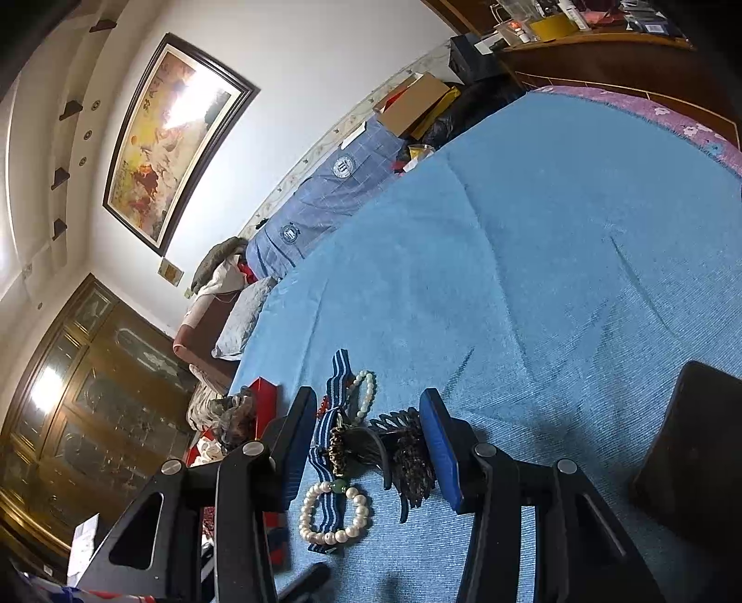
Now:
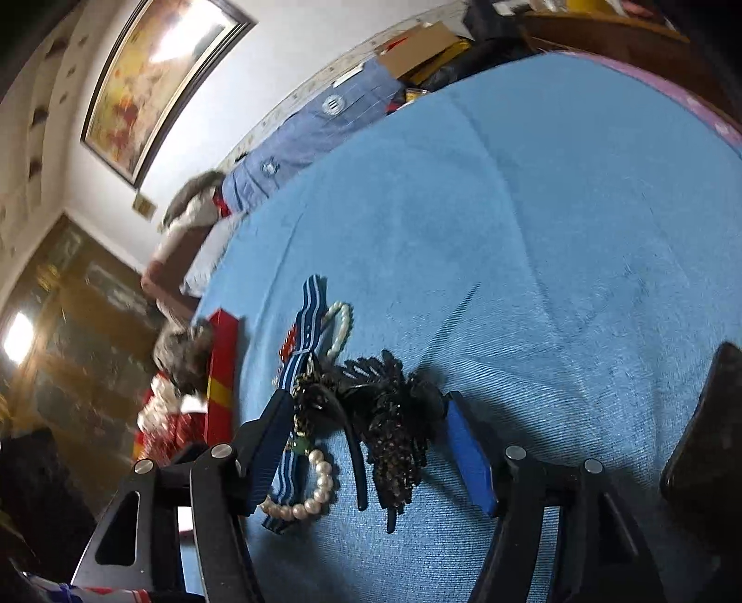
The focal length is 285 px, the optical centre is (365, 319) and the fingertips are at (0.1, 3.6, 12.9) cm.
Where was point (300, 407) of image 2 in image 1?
[338, 453]
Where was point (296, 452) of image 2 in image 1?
[335, 492]
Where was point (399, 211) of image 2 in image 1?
[407, 284]
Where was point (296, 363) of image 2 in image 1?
[328, 417]
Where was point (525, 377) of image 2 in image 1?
[508, 421]
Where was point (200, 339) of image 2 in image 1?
[244, 406]
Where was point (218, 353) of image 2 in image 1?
[261, 418]
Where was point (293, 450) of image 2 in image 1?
[333, 491]
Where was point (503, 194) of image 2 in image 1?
[491, 261]
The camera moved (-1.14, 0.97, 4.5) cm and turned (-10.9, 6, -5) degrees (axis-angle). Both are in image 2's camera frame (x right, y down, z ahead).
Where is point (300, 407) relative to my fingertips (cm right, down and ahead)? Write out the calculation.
In image 1: (338, 453)
Lens distortion: too large to triangulate
Estimated depth ≈ 16.0 cm
Right of the camera ≈ -3.9 cm
Down from the camera ≈ 5.2 cm
From the fingertips = (right, down, depth) - fingertips = (-3.9, 5.2, 16.0) - (0.1, 3.6, 12.9) = (-4.0, 1.6, 3.1) cm
Would the fingertips close on that exact spot? no
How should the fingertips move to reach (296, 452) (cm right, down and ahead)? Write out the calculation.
In image 1: (335, 492)
Lens distortion: too large to triangulate
Estimated depth ≈ 16.5 cm
Right of the camera ≈ -4.5 cm
Down from the camera ≈ 8.5 cm
From the fingertips = (right, down, depth) - fingertips = (-4.5, 8.5, 16.5) - (0.1, 3.6, 12.9) = (-4.6, 4.9, 3.6) cm
Would the fingertips close on that exact spot? no
